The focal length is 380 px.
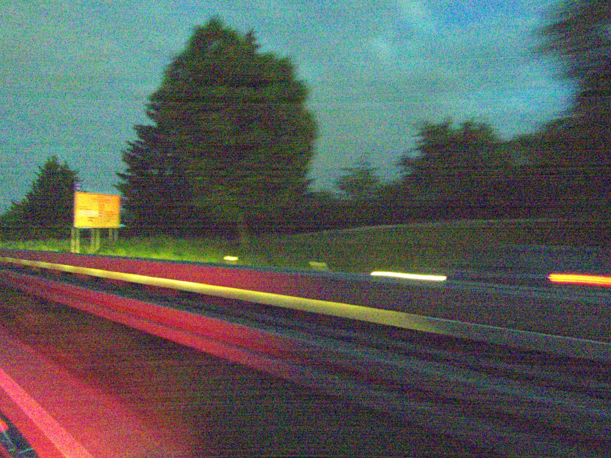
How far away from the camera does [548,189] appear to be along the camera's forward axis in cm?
1933

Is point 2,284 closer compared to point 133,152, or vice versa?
point 2,284

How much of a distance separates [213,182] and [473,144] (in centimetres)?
2752

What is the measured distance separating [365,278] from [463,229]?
507cm

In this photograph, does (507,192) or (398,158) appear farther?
(398,158)

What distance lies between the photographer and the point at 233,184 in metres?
22.7

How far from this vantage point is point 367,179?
27.4 metres

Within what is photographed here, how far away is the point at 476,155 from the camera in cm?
3712

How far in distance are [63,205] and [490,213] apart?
63.5 meters

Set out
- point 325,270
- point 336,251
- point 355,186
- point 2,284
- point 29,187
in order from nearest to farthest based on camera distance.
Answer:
point 2,284, point 325,270, point 336,251, point 355,186, point 29,187

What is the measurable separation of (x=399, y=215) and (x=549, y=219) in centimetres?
959

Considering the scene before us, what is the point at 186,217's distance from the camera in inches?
1713

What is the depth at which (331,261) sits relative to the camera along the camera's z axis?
19634mm

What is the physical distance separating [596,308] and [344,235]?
52.5 feet

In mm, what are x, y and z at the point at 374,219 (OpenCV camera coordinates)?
(4607, -615, 25786)

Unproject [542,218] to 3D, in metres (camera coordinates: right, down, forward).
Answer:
(11.95, -0.53, 19.51)

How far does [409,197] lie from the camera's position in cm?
2504

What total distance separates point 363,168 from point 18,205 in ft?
264

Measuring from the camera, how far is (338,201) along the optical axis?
28227 millimetres

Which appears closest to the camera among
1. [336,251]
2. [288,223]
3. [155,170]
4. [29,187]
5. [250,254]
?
[336,251]

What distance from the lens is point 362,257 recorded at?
18902 mm

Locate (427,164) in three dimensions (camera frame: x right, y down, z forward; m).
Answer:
(12.71, -6.50, 39.85)

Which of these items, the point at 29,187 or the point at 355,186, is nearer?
the point at 355,186
